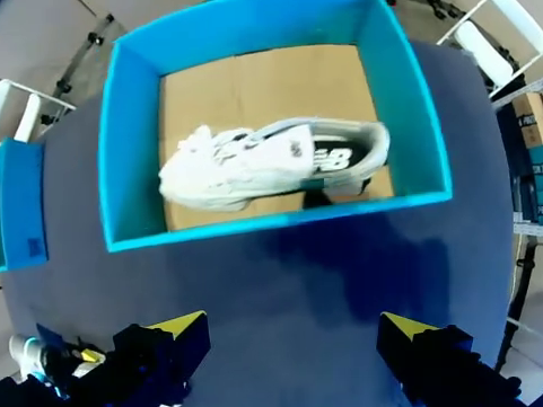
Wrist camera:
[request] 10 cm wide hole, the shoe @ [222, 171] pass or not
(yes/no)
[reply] Yes.
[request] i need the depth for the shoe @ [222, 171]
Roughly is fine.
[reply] 25 cm.
